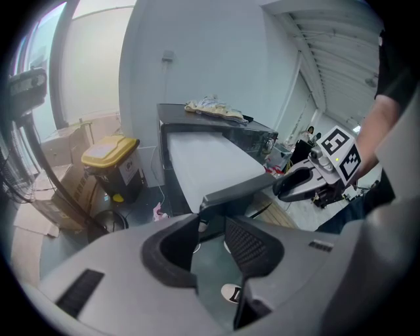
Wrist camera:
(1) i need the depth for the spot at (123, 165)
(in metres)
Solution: Close to 0.591 metres.
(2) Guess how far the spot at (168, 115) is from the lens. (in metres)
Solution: The camera is 0.280 metres from the spot at (168, 115).
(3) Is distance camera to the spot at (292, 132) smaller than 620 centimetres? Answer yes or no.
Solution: Yes
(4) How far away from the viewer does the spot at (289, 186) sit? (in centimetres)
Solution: Its depth is about 19.3 centimetres.
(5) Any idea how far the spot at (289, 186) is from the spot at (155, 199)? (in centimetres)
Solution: I get 106.8 centimetres.
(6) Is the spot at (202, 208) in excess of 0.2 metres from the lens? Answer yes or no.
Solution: No
